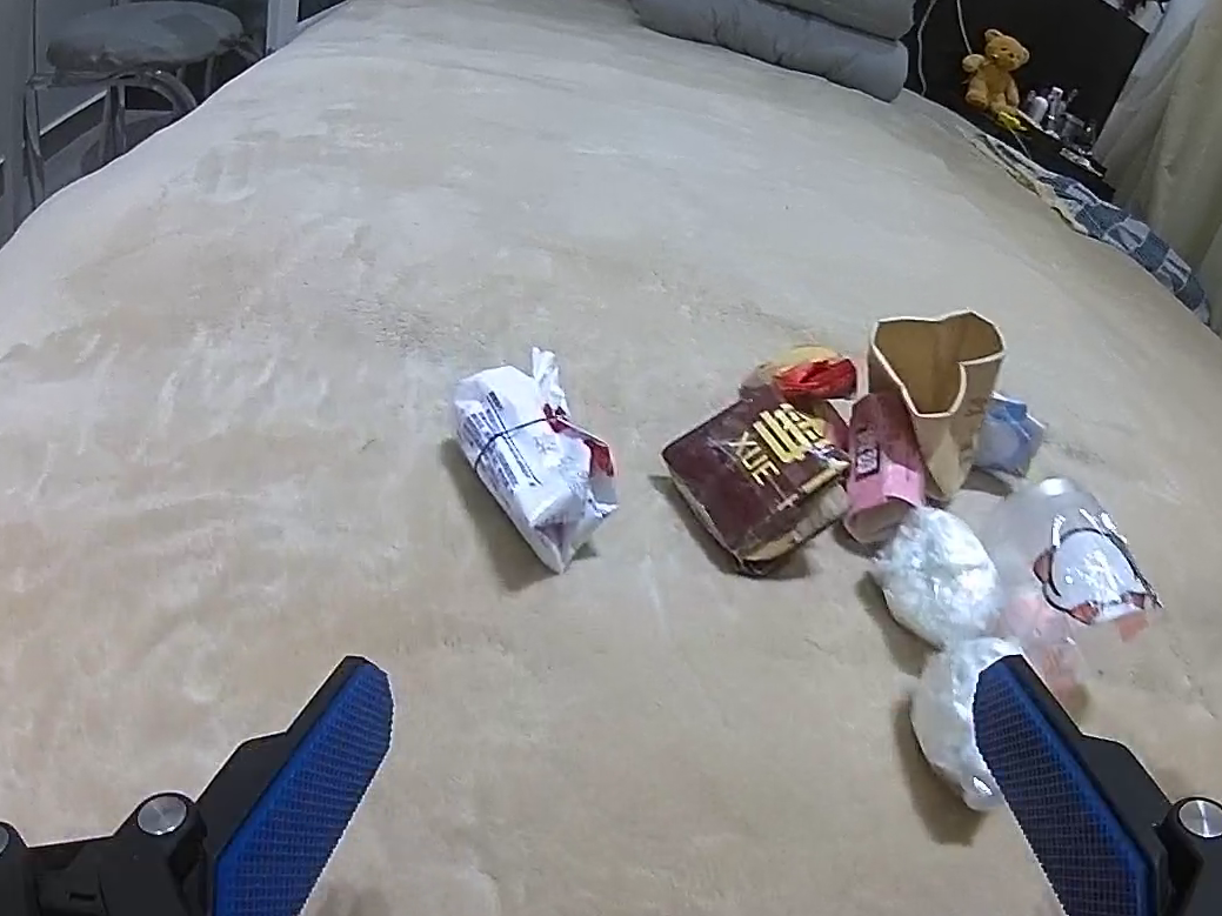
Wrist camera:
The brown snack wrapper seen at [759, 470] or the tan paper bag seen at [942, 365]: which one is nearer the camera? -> the brown snack wrapper
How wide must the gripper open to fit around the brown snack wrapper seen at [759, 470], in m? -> 0.060 m
